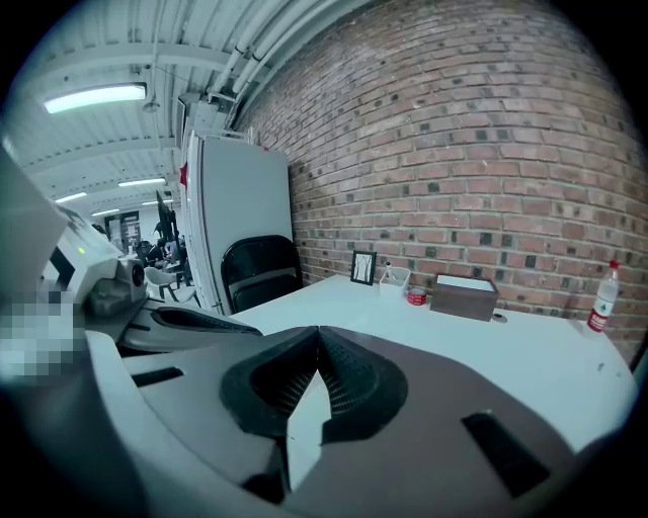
Compute the depth of point (x=386, y=208) in camera coordinates. I need it in m. Answer in JSON.
Answer: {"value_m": 0.593}
How much distance separates the camera from point (x=237, y=348)? I need it in m. Answer in JSON.
Answer: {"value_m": 0.060}
Tell me how far into the scene point (x=287, y=228) sits, measured from the camera. I need it in m. Answer in JSON.
Answer: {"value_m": 0.916}
How far back from the lens is point (x=308, y=248)? I need it in m. Answer in JSON.
Answer: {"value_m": 0.984}
